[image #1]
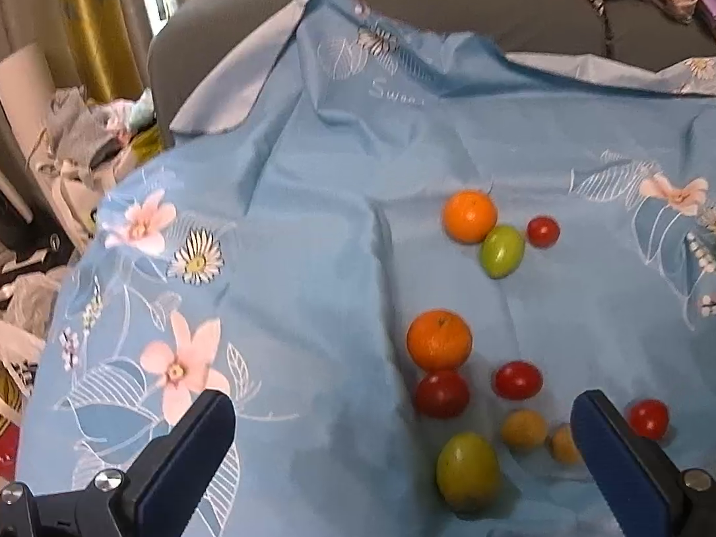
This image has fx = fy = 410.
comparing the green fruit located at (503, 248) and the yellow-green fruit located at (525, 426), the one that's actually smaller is the yellow-green fruit.
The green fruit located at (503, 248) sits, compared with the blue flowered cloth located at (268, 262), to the right in the photo.
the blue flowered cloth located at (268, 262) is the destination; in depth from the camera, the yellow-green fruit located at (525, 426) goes farther
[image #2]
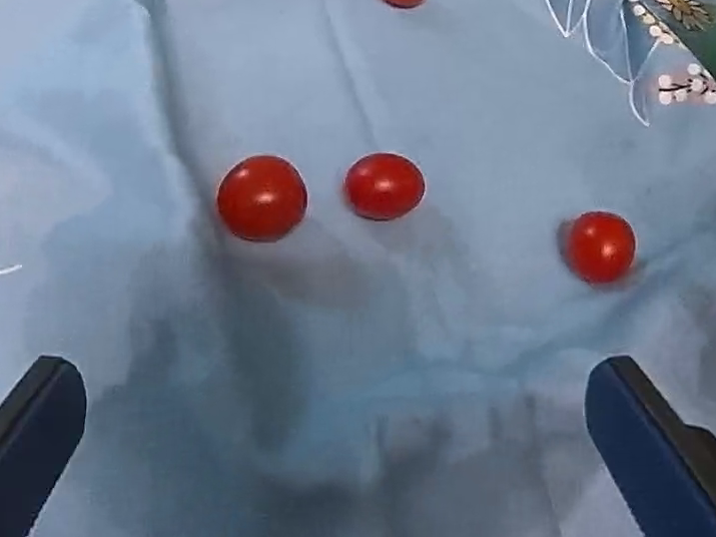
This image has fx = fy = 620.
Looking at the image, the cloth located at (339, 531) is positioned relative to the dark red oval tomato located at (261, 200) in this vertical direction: down.
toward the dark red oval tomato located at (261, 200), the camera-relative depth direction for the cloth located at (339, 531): farther
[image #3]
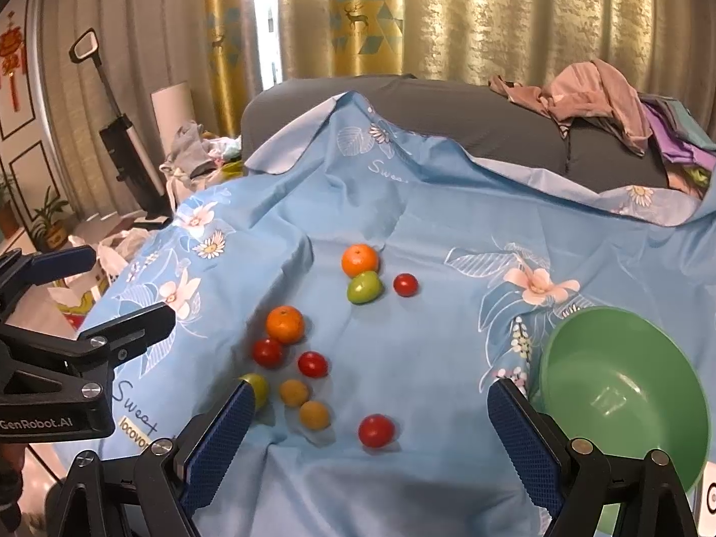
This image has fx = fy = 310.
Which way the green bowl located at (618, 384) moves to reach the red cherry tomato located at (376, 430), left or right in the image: left.
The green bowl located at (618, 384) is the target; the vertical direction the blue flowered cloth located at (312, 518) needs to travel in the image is up.
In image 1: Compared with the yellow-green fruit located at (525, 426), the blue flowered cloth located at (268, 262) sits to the left in the photo.
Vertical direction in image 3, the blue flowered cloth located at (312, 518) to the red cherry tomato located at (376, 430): up.
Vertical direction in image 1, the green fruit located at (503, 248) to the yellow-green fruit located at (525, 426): down.
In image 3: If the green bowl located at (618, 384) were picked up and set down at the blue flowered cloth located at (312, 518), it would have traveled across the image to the left.
